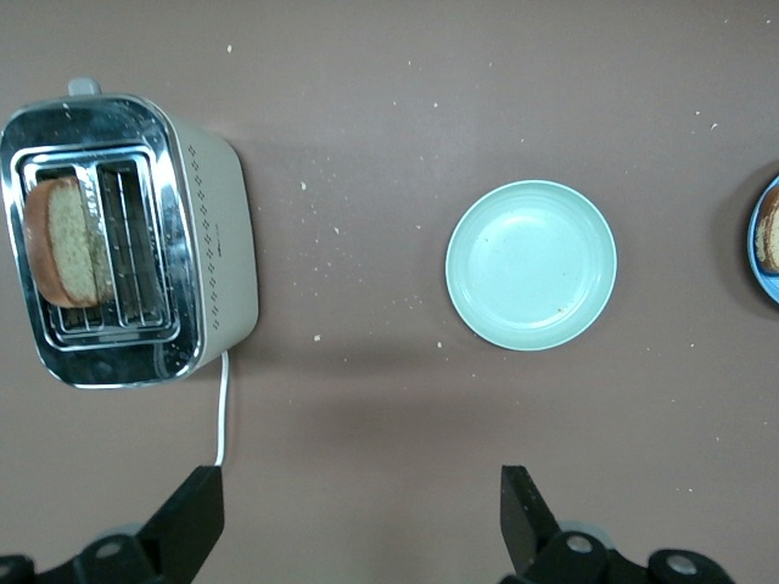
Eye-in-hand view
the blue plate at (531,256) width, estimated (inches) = 7.9
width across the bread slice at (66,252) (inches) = 2.2
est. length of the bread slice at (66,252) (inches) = 4.0
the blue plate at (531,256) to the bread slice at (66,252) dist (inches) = 18.2
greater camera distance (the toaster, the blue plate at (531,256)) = blue plate
